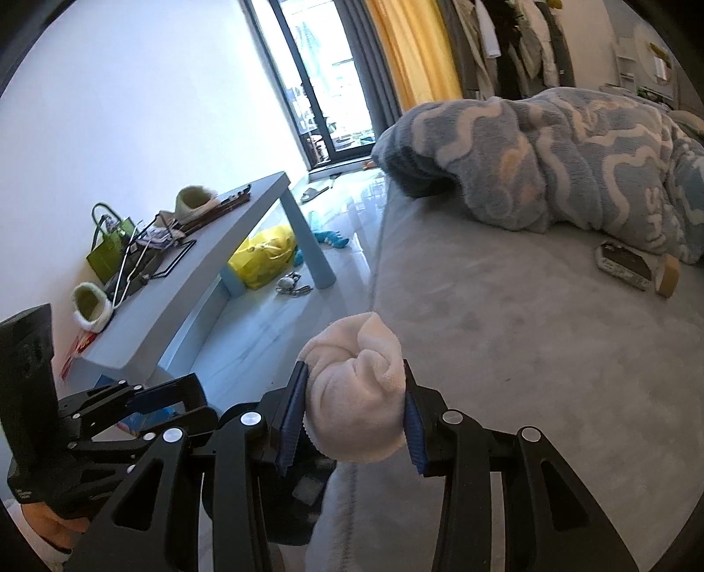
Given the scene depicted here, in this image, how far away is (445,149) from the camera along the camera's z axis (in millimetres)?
231

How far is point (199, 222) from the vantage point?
617 mm

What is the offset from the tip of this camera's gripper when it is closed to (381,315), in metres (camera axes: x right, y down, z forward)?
(0.027, -0.020, 0.116)

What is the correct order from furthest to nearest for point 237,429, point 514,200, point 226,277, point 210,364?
1. point 226,277
2. point 210,364
3. point 514,200
4. point 237,429

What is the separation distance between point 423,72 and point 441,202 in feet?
5.244

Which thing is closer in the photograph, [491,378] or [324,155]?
[491,378]

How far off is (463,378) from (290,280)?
3.208ft

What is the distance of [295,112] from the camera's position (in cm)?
185.0

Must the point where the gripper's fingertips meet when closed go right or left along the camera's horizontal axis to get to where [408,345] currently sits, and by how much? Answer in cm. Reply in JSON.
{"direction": "right", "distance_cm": 4.3}

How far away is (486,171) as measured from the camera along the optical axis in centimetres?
22.0

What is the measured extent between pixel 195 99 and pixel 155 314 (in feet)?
4.136

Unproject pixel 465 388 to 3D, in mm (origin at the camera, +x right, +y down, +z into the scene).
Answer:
(74, 60, 158)

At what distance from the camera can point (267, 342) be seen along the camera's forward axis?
90.7 centimetres

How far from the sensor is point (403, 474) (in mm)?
133

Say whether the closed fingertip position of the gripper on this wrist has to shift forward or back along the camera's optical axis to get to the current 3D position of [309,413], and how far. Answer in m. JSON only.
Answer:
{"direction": "back", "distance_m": 0.028}

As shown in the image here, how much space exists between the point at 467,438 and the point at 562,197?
0.300 meters

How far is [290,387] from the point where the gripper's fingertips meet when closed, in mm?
41

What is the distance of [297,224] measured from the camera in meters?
0.872

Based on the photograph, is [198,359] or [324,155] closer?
[198,359]

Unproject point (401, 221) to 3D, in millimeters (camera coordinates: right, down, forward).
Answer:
(69, -105, 364)

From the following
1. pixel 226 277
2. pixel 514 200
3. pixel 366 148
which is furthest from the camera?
pixel 366 148

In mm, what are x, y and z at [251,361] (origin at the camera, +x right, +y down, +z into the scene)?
(-342, 221, 860)

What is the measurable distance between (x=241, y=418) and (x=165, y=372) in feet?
1.361

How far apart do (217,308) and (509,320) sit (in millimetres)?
1169

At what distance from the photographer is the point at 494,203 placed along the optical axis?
0.809 ft

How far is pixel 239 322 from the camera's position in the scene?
1.034 metres

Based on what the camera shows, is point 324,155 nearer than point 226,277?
No
